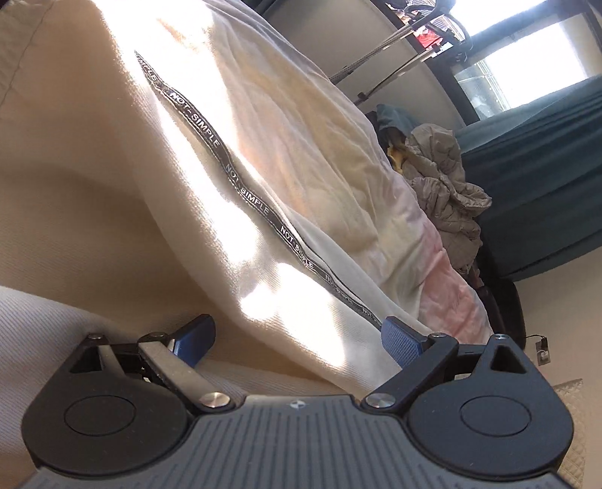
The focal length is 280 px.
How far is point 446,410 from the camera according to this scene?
5.2 centimetres

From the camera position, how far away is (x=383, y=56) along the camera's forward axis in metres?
1.17

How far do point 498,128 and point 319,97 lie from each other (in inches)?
52.92

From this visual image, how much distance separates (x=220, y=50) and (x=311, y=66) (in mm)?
167

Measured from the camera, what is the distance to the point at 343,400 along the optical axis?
6.1cm

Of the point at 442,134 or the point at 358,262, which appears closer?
the point at 358,262

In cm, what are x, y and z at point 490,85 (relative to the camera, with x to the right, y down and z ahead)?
(112.9, -97.5, 114.8)

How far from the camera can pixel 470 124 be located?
119.2 cm

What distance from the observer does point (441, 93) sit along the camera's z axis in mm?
1208

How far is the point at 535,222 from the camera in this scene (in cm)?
134.9

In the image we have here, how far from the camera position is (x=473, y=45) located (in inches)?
39.82

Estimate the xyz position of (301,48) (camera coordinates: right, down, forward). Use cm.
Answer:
(2.2, -112.8, 127.0)

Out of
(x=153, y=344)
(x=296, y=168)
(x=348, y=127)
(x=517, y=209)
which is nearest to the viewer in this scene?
(x=153, y=344)

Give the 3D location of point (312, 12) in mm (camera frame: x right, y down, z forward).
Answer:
(77, -1293, 1111)

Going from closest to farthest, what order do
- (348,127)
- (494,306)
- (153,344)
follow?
(153,344) < (348,127) < (494,306)

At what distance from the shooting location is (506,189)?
1.32 metres

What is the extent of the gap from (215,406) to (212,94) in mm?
242

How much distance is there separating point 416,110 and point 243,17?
1.33m

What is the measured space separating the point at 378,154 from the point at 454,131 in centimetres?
123.4

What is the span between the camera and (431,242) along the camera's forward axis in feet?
1.57

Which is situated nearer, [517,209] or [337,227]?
[337,227]

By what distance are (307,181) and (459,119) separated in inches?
58.43

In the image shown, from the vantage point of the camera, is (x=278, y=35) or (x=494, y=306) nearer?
(x=278, y=35)
